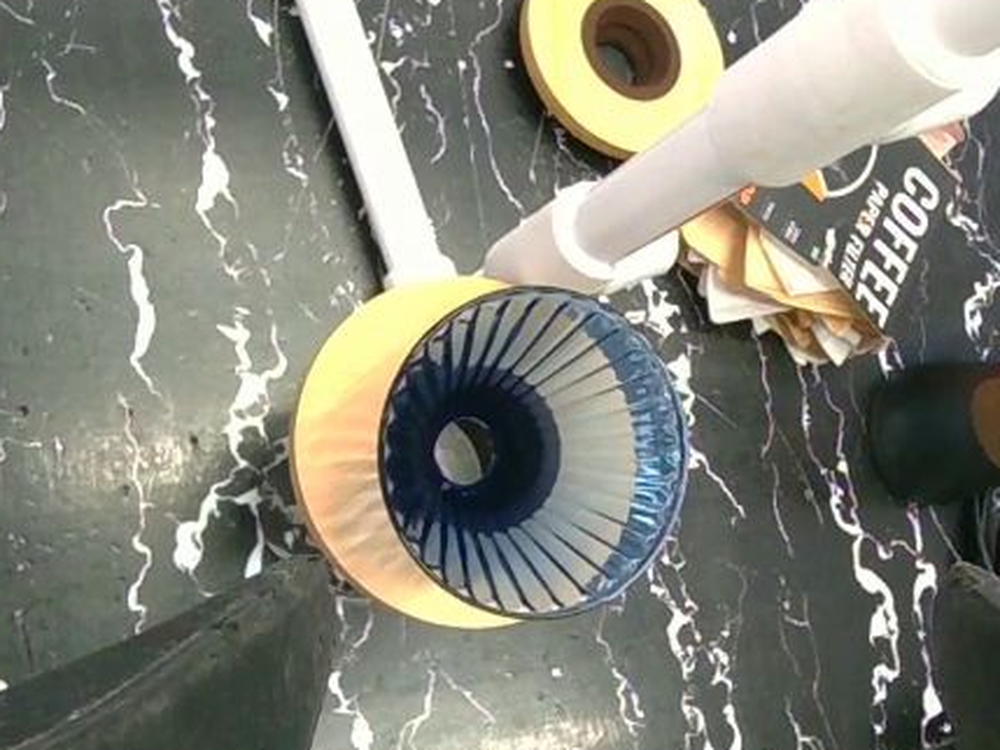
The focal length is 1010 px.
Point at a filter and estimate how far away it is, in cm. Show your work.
Position in the image: (495, 518)
Opposite edges: (489, 280), (489, 625)
Size in the image = 625 - 280 = 345 px
True size ≈ 10.7 cm
Depth = focal length · true size / size in the image = 1010 · 10.7 / 345 = 31.3 cm
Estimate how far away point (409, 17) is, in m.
0.51
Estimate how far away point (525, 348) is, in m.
0.32
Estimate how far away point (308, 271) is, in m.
0.46
